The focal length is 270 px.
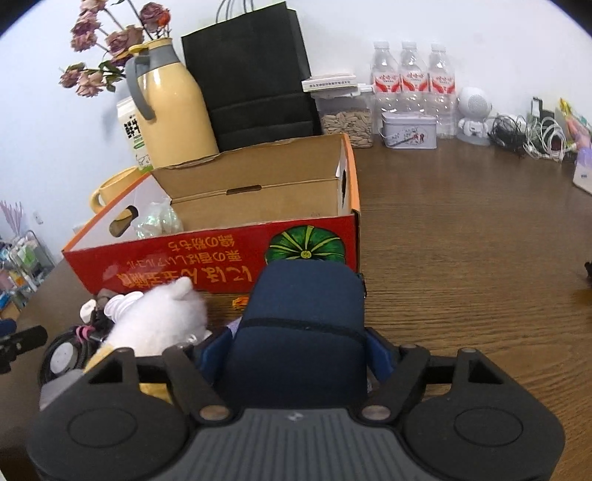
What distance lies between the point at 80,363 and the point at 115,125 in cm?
81.7

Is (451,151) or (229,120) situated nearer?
(451,151)

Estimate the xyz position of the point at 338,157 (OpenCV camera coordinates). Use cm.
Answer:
(6.0, -15.4, 36.0)

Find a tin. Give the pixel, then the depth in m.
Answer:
(409, 130), 0.439 m

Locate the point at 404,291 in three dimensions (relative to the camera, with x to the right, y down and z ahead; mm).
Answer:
(87, 19, 209)

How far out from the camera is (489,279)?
0.645 feet

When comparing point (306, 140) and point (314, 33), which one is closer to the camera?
point (306, 140)

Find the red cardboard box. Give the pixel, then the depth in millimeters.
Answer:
(207, 266), 217 millimeters

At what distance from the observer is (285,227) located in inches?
7.16

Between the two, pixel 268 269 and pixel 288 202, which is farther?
pixel 288 202

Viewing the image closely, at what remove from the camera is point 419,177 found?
0.36 metres

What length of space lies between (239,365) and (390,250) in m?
0.19

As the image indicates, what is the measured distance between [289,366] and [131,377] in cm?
5.9

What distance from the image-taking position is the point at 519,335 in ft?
0.49

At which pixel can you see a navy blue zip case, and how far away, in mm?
(307,315), 124 mm

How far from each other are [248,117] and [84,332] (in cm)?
49.5

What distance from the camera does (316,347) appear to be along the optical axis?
109mm

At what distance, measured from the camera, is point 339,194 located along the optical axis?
33.9 centimetres

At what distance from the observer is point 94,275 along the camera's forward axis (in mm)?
251

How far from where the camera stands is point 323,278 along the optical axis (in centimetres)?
14.7
